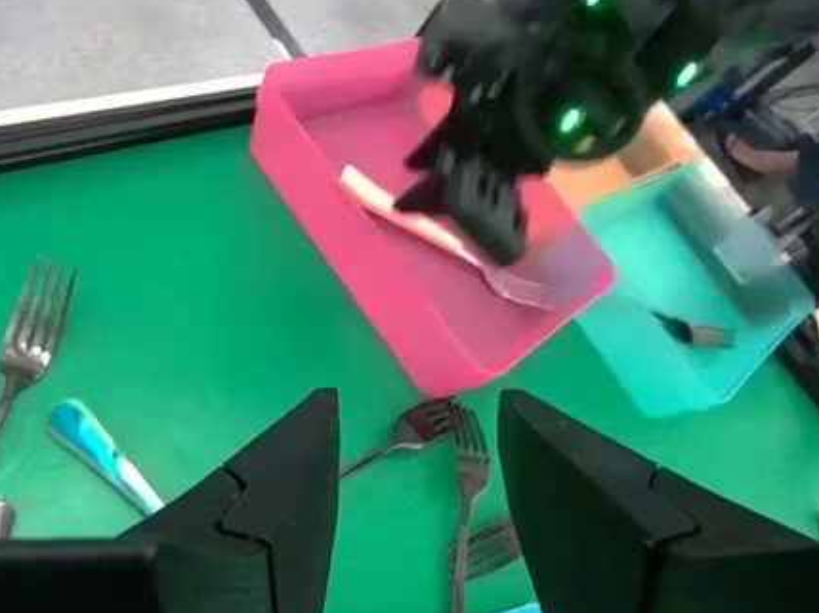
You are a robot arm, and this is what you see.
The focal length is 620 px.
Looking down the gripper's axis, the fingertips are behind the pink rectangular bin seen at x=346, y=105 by 44.1 cm.
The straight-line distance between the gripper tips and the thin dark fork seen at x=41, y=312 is 28.8 cm.
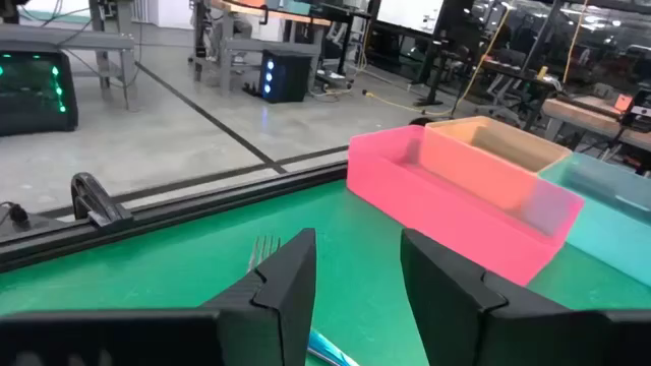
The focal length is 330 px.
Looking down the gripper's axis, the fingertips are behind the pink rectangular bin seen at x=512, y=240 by 17.3 cm.
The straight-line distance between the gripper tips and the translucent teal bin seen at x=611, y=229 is 44.2 cm.
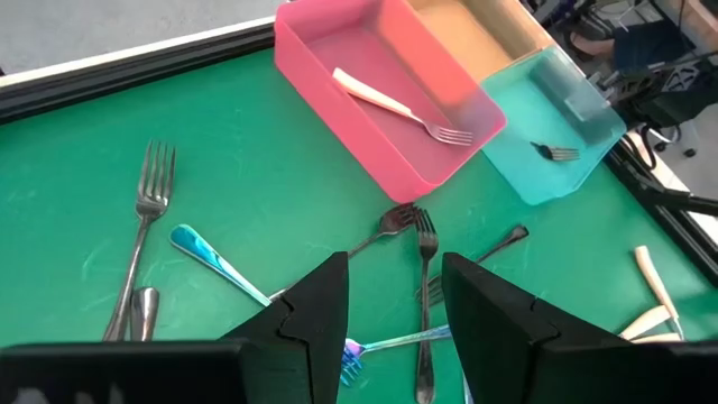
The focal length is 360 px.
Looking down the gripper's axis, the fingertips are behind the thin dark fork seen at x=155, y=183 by 20.7 cm.
